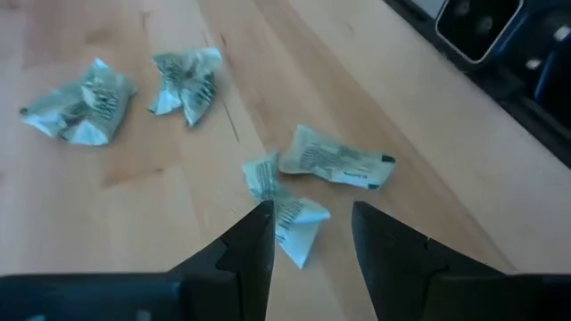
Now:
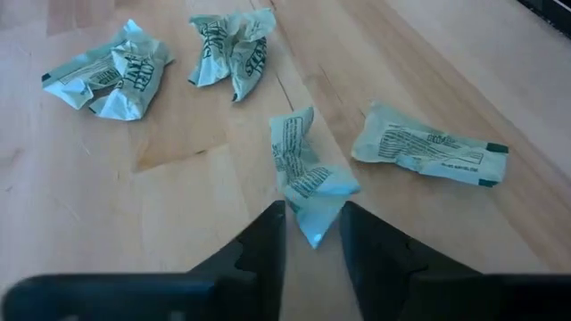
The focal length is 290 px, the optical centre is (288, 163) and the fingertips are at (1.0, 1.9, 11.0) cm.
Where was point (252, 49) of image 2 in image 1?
[201, 83]
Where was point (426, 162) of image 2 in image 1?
[333, 172]
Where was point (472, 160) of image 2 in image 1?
[365, 169]
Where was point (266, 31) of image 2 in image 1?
[213, 68]
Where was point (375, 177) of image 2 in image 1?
[296, 185]
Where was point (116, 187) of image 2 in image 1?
[87, 202]
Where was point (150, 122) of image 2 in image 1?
[115, 146]
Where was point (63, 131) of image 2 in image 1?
[40, 156]
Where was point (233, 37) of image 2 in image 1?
[186, 72]
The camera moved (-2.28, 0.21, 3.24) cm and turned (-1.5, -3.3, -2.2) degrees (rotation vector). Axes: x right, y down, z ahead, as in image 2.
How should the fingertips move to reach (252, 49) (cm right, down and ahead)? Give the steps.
Match in image 1: (201, 83)
Lens distortion: small
Without the rotation = (201, 83) rotated by (1.5, 3.3, 2.2) degrees = (222, 73)
Shift in x = 222 - 252 = -30 px
Pixels from centre = 222 - 288 = -66 px
Depth = (focal length * move right - pixels from centre * move ahead) / shift = (290 * (-2.28) - (-66) * 3.24) / (-30) = (-661.2 - (-213.84)) / (-30) = -447.36 / (-30) = 14.9 cm
Right of the camera = (x - centre x) * depth / focal length = (252 - 288) * 14.9 / 290 = -1.8 cm
Down from the camera = (y - centre y) * depth / focal length = (49 - 163) * 14.9 / 290 = -5.9 cm
Offset = (right, down, depth) - fingertips = (-1.8, -5.9, 14.9) - (1.0, 1.9, 11.0) = (-2.8, -7.8, 3.9) cm
Would the fingertips close on that exact spot? no
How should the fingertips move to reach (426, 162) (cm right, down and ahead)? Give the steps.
Match in image 1: (333, 172)
Lens distortion: small
Without the rotation = (333, 172) rotated by (1.5, 3.3, 2.2) degrees = (350, 167)
Shift in x = 350 - 426 = -76 px
Pixels from centre = 350 - 288 = 62 px
Depth = (focal length * move right - pixels from centre * move ahead) / shift = (290 * (-2.28) - 62 * 3.24) / (-76) = (-661.2 - 200.88) / (-76) = -862.08 / (-76) = 11.3 cm
Right of the camera = (x - centre x) * depth / focal length = (426 - 288) * 11.3 / 290 = 5.4 cm
Down from the camera = (y - centre y) * depth / focal length = (162 - 163) * 11.3 / 290 = 0.0 cm
Offset = (right, down, depth) - fingertips = (5.4, 0.0, 11.3) - (1.0, 1.9, 11.0) = (4.4, -1.9, 0.3) cm
Would the fingertips close on that exact spot? maybe
